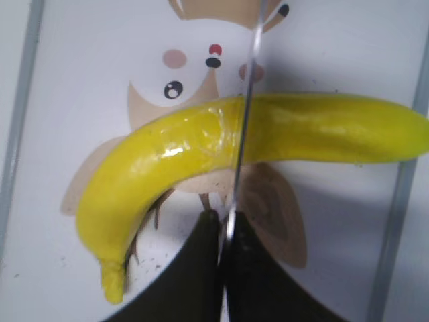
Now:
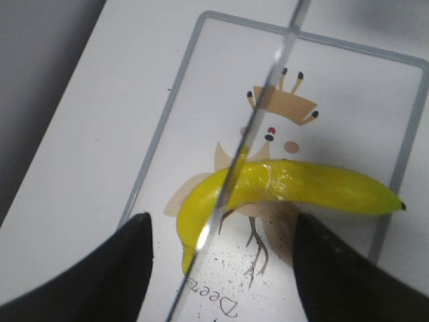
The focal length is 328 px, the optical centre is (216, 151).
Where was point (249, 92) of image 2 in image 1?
out of view
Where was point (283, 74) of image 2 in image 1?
out of view
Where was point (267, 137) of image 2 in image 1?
[209, 62]
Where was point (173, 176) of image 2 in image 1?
[67, 150]
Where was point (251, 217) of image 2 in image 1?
[202, 195]
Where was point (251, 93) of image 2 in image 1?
out of view
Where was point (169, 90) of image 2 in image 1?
[32, 5]
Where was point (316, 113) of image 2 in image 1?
[284, 8]
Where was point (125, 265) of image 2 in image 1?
on the gripper
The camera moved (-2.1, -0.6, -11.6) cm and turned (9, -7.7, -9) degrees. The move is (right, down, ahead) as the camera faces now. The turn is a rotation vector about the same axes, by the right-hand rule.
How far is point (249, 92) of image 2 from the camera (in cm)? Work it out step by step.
In image 1: out of view, so can't triangulate
Depth by eye: about 31.5 cm
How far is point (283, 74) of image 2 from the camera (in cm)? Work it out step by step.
In image 1: out of view, so can't triangulate
Depth by eye: about 31.3 cm
